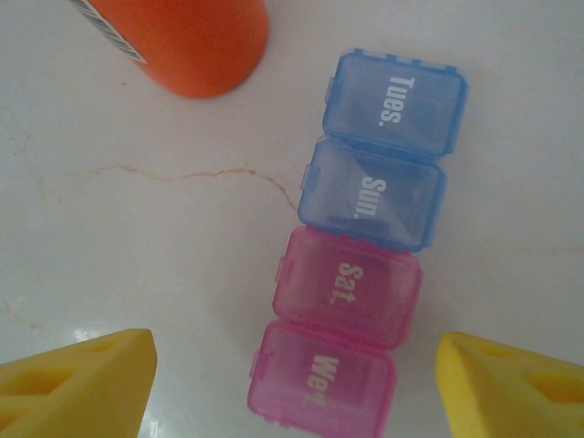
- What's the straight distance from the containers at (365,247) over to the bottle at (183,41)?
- 79 millimetres.
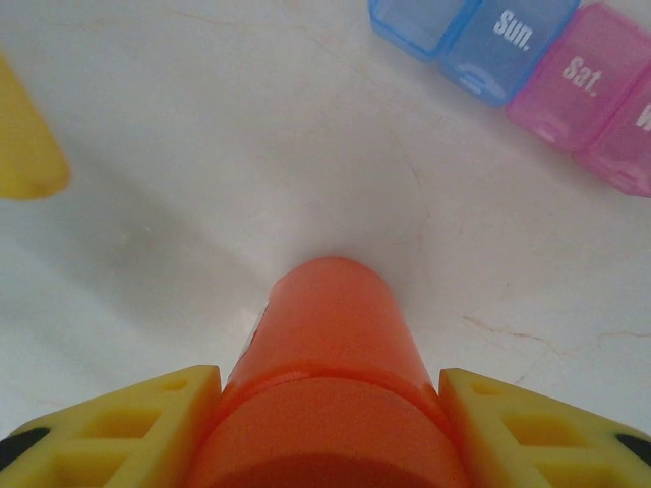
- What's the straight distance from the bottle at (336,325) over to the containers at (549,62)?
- 107 millimetres.
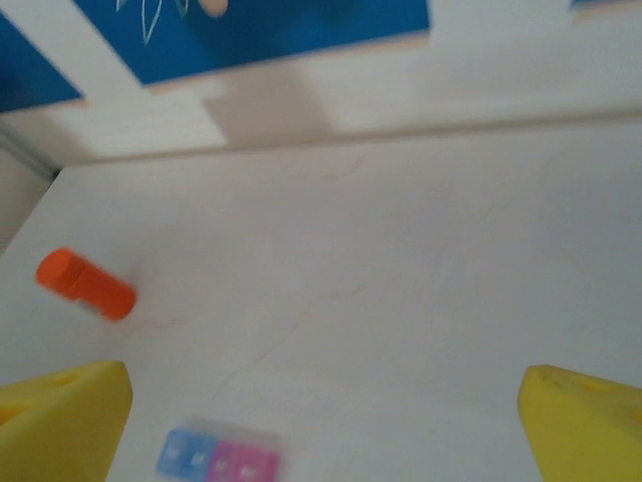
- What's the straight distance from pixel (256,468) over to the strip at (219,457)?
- 39 millimetres.
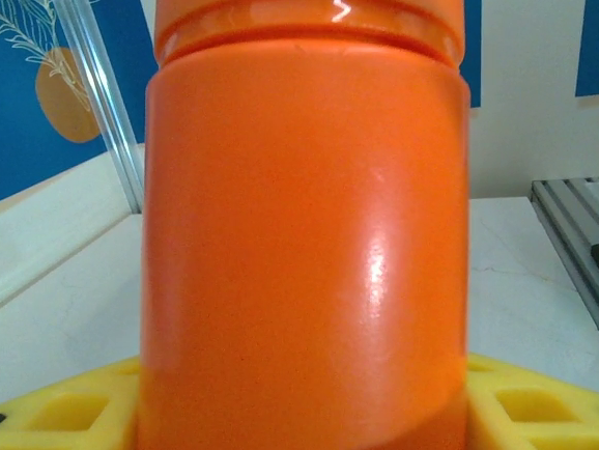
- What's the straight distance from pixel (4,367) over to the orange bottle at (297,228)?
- 524 millimetres.
